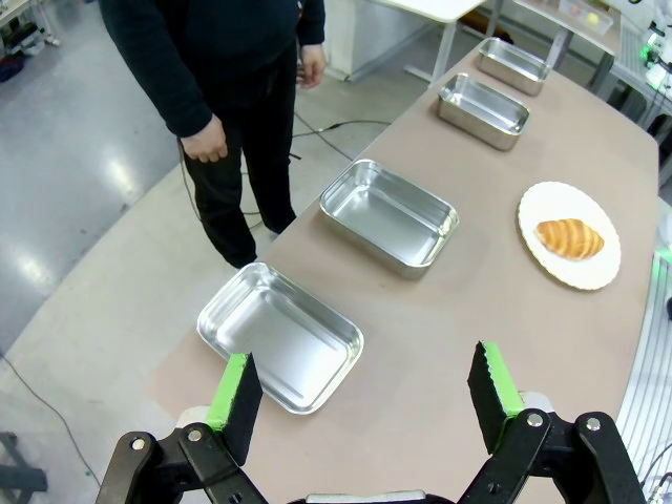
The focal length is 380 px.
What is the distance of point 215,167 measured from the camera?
3.022 ft

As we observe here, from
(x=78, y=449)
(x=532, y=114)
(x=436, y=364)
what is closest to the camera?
(x=436, y=364)

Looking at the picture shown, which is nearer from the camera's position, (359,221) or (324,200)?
(324,200)

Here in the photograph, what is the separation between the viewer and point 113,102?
6.850 feet

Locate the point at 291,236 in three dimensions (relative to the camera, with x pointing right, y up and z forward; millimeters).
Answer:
(-67, 31, 569)

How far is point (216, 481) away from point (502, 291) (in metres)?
0.537

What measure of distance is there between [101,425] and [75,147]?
5.435 ft

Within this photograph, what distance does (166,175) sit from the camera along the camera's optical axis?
1778mm

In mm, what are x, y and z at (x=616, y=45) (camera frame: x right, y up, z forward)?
(1298, 980, 1212)

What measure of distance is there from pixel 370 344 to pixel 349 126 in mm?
1667

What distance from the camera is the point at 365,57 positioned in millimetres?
2092

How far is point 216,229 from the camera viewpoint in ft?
3.967

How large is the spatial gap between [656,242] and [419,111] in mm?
602

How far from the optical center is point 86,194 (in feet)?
5.626

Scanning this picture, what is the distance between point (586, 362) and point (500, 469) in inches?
21.37

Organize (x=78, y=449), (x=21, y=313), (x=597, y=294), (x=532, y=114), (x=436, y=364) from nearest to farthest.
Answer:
(x=436, y=364), (x=597, y=294), (x=532, y=114), (x=78, y=449), (x=21, y=313)

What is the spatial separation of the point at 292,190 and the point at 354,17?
1024 millimetres

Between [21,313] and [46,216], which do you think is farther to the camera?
[46,216]

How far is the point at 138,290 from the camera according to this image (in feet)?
4.853

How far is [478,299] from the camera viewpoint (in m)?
0.528

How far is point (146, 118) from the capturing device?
6.530 ft

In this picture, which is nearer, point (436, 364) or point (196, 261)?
point (436, 364)

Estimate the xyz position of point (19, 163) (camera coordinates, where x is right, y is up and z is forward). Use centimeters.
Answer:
(-209.2, 62.4, 183.7)
